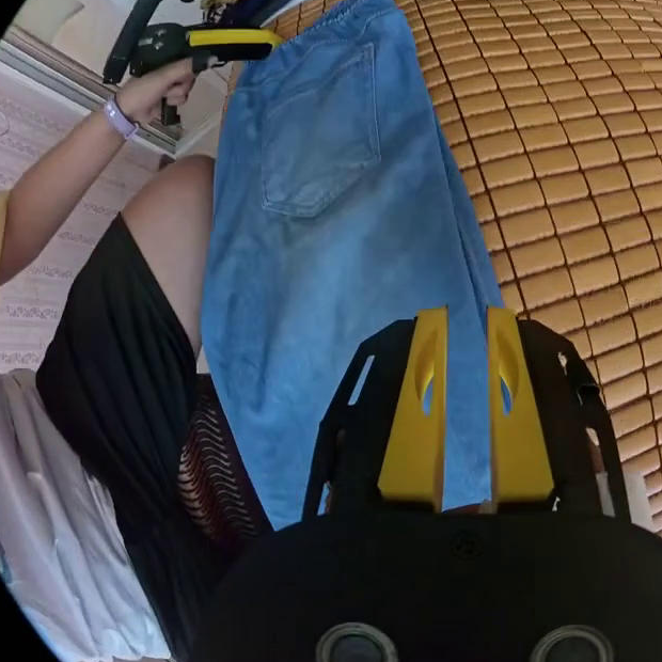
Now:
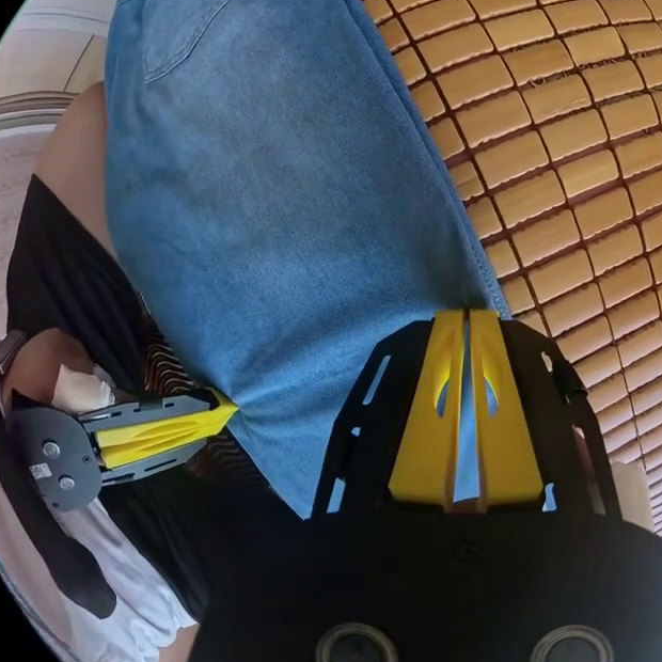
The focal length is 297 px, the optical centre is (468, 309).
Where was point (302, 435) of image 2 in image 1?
hidden
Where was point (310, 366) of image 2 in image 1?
hidden
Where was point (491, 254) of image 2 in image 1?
hidden
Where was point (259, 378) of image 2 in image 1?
hidden
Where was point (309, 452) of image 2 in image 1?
hidden
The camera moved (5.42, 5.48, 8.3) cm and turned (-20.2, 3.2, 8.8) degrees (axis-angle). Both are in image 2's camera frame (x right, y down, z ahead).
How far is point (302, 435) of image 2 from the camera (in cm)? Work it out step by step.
In image 1: hidden, so can't triangulate
Depth by eye ≈ 21.3 cm
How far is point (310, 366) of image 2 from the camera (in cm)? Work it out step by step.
In image 1: hidden, so can't triangulate
Depth by eye ≈ 19.3 cm
